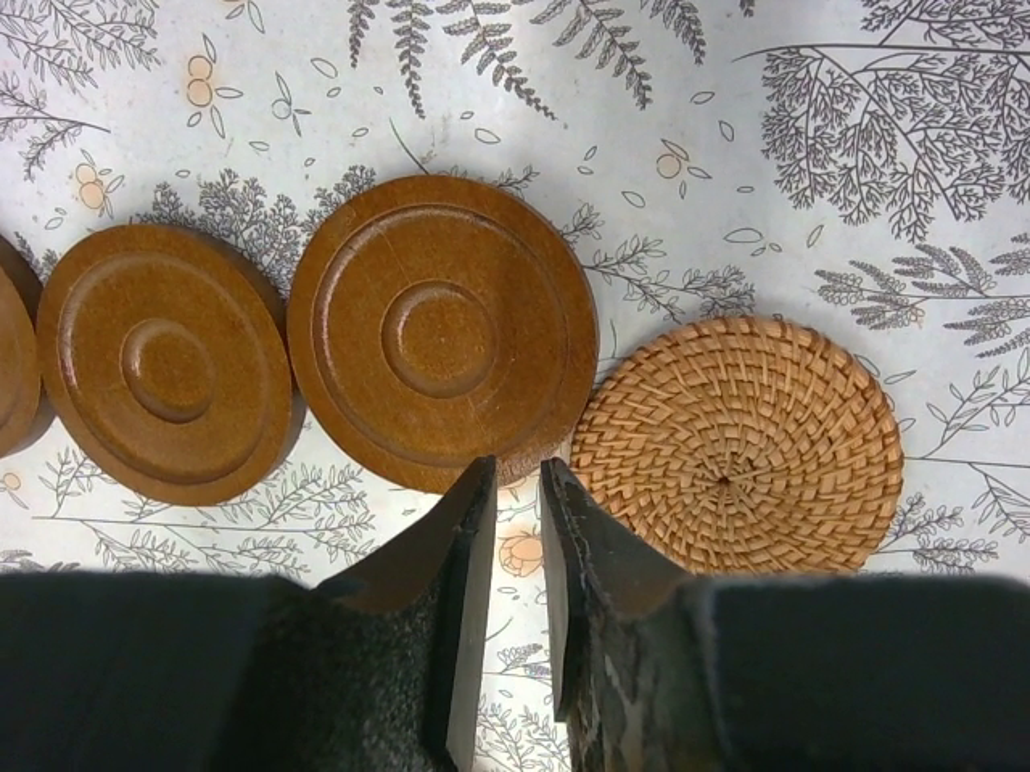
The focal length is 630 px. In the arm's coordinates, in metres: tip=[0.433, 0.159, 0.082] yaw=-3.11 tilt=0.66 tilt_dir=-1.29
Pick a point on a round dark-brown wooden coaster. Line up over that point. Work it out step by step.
Round dark-brown wooden coaster: at (20, 285)
Going straight down, the gripper lands at: (557, 405)
Offset right in the picture ≈ -0.212 m
Offset up in the picture ≈ 0.039 m
Picture right, in the arm's axes = (cos(yaw), sin(yaw)) = (cos(-3.11), sin(-3.11)) = (-1.000, -0.032)
Picture up, in the arm's axes = (-sin(yaw), cos(yaw)) = (0.032, -1.000)
Move = offset right · picture right + offset up · picture up = -0.212 · (-1.000, -0.032) + 0.039 · (0.032, -1.000) = (0.213, -0.032) m
New position = tip + move = (0.433, 0.159) + (0.213, -0.032) = (0.646, 0.127) m
Length of the move = √(0.213² + (-0.032)²) = 0.215 m
Already lined up (within 0.02 m)? 0.215 ≥ 0.02, so no
